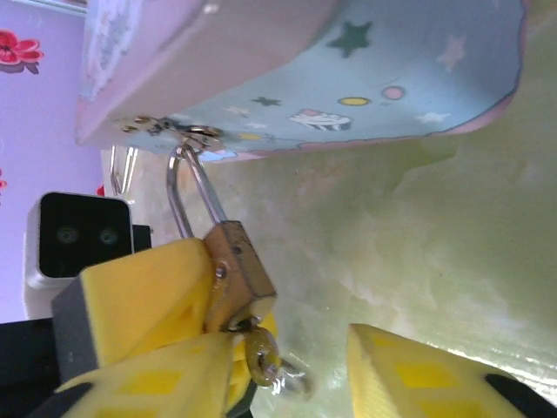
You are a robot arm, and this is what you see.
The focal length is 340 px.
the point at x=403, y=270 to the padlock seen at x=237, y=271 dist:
3in
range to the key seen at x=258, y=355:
4in
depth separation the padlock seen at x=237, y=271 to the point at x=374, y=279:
2in
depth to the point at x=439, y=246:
5in
